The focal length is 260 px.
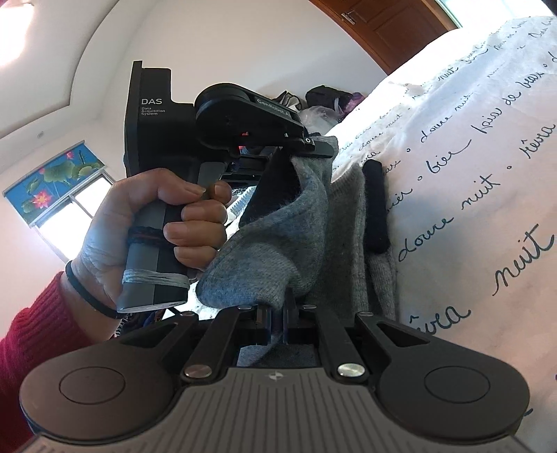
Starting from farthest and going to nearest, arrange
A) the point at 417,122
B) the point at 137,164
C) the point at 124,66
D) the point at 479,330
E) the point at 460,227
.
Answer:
the point at 124,66
the point at 417,122
the point at 137,164
the point at 460,227
the point at 479,330

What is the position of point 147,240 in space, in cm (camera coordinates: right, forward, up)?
(-8.7, 16.1, -0.5)

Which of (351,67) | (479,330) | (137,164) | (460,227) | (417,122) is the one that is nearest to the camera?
(479,330)

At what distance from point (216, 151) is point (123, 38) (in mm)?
3301

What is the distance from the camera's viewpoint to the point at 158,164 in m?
0.176

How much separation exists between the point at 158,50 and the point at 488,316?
10.507 ft

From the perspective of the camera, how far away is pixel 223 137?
184mm

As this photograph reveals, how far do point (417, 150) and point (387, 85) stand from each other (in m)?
0.376

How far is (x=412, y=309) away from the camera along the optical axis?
13.2cm

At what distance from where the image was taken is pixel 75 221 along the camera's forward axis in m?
2.045

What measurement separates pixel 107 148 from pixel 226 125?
337.3 centimetres

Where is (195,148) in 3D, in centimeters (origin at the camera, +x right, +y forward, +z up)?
(-6.0, 18.1, 6.3)

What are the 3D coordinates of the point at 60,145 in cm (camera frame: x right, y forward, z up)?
(-254.0, 215.1, 103.0)

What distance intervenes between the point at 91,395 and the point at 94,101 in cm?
368.1

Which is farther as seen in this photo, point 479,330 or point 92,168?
point 92,168

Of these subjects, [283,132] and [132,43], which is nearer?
[283,132]

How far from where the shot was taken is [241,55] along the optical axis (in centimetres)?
208.1

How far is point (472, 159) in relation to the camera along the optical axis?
0.156 m

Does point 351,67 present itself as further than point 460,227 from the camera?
Yes

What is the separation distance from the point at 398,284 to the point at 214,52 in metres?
2.744

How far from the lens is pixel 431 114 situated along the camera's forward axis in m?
0.250

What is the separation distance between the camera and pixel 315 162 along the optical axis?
0.727 ft

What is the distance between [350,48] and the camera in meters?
1.859
